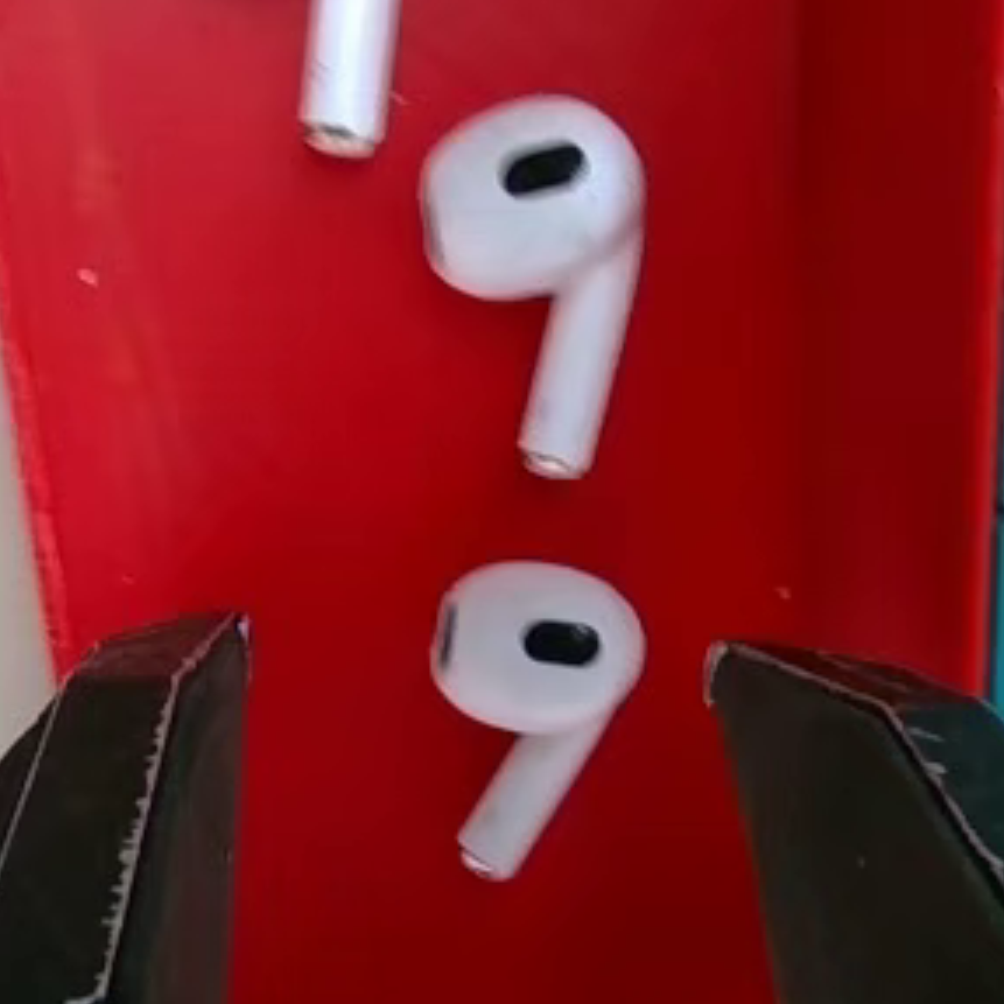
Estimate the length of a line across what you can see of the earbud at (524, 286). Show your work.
Physical span ≈ 1.5 cm
Endpoints: (453, 286), (634, 286)
Apparent span = 634 − 453 = 181 px
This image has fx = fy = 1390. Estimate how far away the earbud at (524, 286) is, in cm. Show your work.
Depth = focal length × physical span ÷ apparent span = 1390 × 1.5 ÷ 181 = 11.5 cm
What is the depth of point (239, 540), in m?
0.122
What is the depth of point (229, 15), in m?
0.109
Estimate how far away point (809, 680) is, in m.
0.091
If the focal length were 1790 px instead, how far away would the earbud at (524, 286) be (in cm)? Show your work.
Depth = focal length × physical span ÷ apparent span = 1790 × 1.5 ÷ 181 = 14.8 cm
